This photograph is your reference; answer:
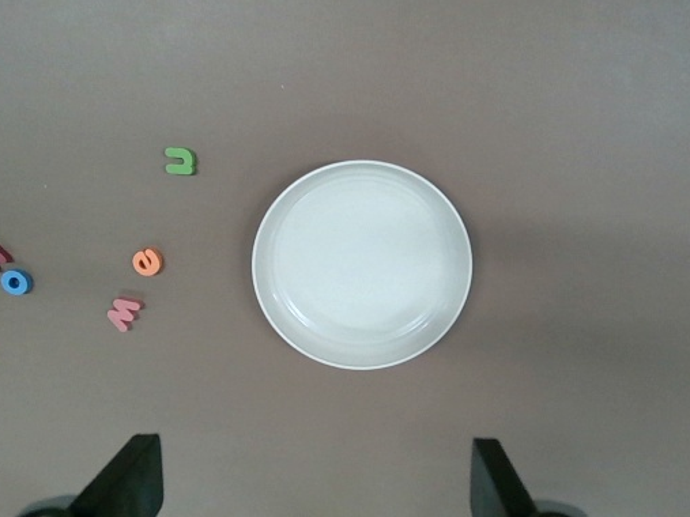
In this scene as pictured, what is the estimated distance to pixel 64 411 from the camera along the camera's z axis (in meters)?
0.561

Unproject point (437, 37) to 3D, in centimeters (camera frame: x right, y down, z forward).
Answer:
(7.8, -18.6, 43.9)

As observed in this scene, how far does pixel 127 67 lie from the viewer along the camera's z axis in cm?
45.5

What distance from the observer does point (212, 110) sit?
0.463 m

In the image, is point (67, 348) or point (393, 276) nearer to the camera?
point (393, 276)

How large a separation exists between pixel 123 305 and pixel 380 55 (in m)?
0.337

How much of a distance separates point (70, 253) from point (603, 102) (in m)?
0.508

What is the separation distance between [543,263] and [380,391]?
20.5 centimetres

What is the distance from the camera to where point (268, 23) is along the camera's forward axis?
17.37 inches

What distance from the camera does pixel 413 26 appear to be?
1.435 feet

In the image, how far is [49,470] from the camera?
58.4 centimetres

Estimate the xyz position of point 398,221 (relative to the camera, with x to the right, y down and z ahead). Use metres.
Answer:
(0.048, -0.034, 0.478)

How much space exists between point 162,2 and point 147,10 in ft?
0.048

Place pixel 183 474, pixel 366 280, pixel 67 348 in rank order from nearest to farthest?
pixel 366 280
pixel 67 348
pixel 183 474

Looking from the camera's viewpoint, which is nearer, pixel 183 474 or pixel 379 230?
pixel 379 230

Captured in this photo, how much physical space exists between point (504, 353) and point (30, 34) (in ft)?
1.700

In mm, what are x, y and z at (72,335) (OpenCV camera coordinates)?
(-274, 77, 533)

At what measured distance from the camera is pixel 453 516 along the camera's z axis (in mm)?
582

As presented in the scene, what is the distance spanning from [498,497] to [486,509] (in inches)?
0.61

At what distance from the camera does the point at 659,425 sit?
0.537 m

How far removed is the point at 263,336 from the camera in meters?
0.525

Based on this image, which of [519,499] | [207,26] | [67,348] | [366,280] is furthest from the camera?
[67,348]
